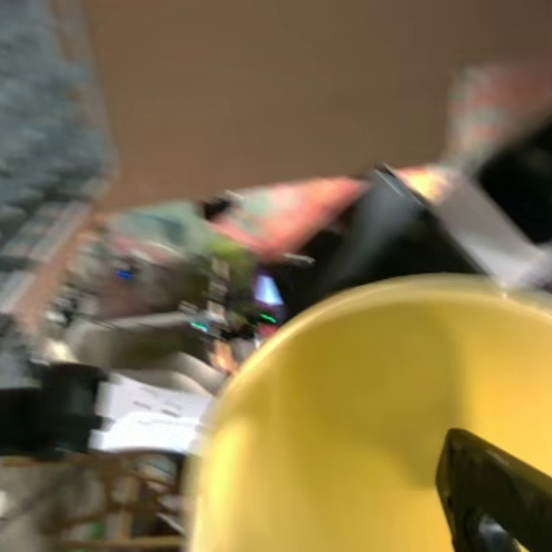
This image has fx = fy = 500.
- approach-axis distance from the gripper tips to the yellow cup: 0.019 m.
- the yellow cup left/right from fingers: Right 0.043 m.
